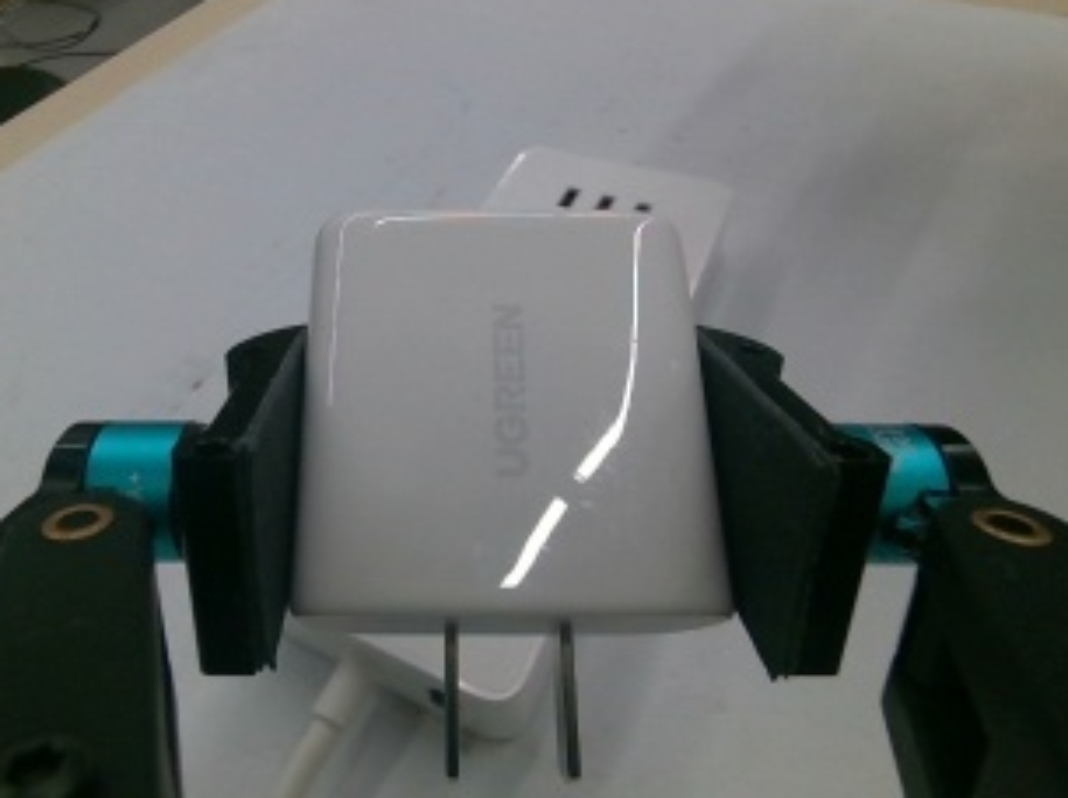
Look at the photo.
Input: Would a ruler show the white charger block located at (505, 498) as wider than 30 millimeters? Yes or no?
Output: Yes.
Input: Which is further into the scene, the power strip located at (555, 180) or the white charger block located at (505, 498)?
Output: The power strip.
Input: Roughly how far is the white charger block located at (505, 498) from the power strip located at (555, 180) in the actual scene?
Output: 235 millimeters.
